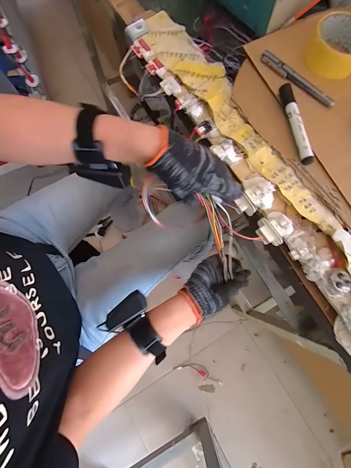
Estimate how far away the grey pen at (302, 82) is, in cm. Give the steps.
Opposite edges: (262, 53), (332, 107)
Physical size parallel to the image plane ≈ 14.2 cm
Apparent size = √((332 - 262)² + (107 - 53)²) = 88 px
Focal length ≈ 240 px
Distance from the camera = focal length · physical size / apparent size = 240 · 14.2 / 88 = 38.7 cm
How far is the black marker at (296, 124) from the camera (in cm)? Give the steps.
Opposite edges: (282, 84), (309, 164)
Physical size parallel to the image plane ≈ 12.8 cm
Apparent size = √((309 - 282)² + (164 - 84)²) = 84 px
Distance from the camera = focal length · physical size / apparent size = 240 · 12.8 / 84 = 36.6 cm
